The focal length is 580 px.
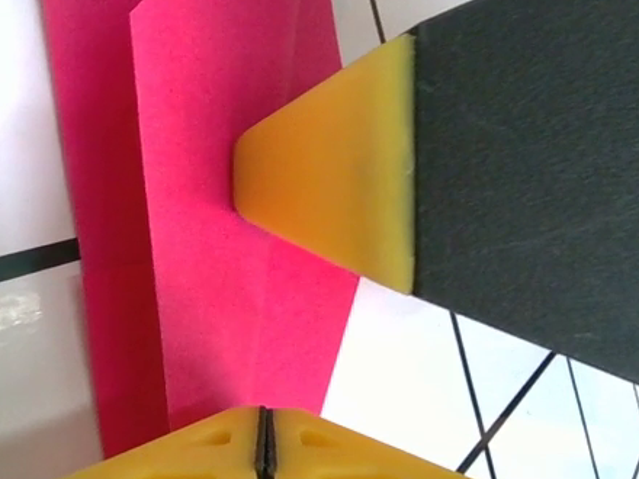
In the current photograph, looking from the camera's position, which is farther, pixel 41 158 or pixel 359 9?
pixel 359 9

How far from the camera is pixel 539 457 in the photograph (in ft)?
0.791

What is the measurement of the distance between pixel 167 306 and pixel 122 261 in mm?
12

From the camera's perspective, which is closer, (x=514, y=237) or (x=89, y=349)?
(x=514, y=237)

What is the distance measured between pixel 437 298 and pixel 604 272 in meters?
0.020

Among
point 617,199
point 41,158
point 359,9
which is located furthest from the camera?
point 359,9

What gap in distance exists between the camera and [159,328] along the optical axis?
105 mm

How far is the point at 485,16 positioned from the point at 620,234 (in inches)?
1.21

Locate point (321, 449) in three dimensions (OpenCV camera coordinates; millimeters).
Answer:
(0, 28, 76)

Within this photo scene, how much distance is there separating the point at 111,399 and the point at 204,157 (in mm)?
48

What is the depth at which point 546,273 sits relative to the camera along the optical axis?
0.242 ft

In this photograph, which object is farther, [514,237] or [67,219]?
[67,219]

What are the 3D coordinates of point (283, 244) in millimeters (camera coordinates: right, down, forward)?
(-8, 1, 132)

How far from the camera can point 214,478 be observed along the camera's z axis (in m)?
0.069

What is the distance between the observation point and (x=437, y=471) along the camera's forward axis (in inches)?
2.87

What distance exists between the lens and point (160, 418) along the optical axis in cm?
10.3

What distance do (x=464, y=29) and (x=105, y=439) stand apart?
0.085m

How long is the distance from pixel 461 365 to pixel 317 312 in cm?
8.2

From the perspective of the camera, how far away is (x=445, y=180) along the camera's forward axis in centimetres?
7.7

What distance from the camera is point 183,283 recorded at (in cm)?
10.6

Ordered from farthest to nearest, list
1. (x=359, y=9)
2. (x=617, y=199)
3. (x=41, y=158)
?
(x=359, y=9)
(x=41, y=158)
(x=617, y=199)

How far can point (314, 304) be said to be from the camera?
0.139m

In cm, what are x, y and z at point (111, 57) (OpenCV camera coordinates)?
(-4.0, -3.5, 10.6)
